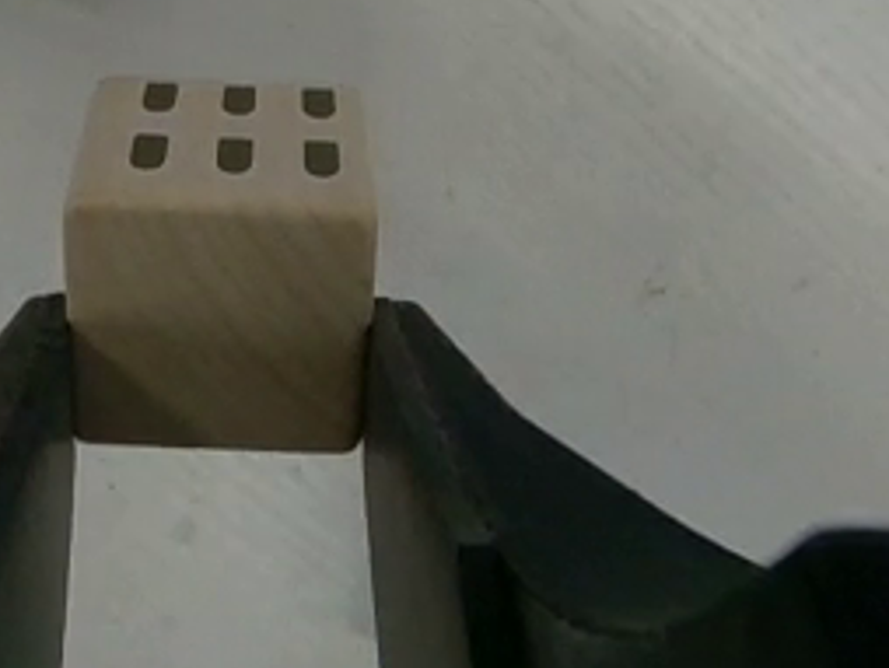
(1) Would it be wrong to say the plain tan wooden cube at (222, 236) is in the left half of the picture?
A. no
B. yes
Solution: A. no
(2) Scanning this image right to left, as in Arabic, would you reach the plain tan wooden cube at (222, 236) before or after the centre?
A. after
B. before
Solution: A. after
